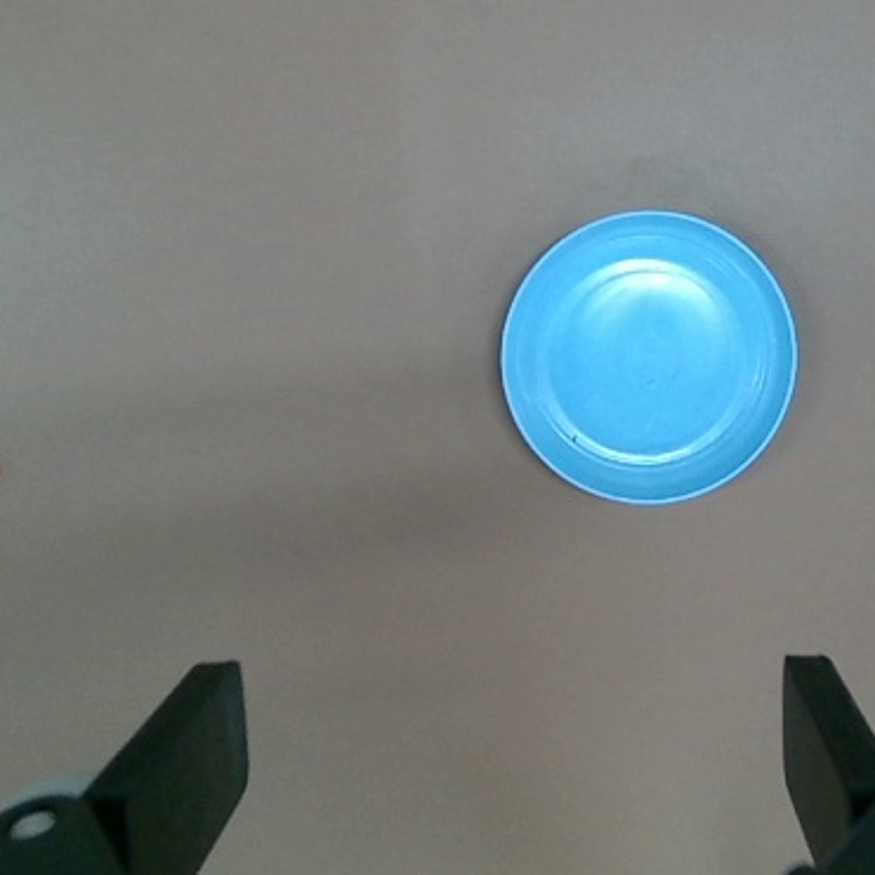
Tell me how wide the blue plate at (x=649, y=350) is.
a. 38 cm b. 20 cm c. 140 cm d. 73 cm
b

Give me the depth of the blue plate at (x=649, y=350).
a. 34 cm b. 63 cm
b

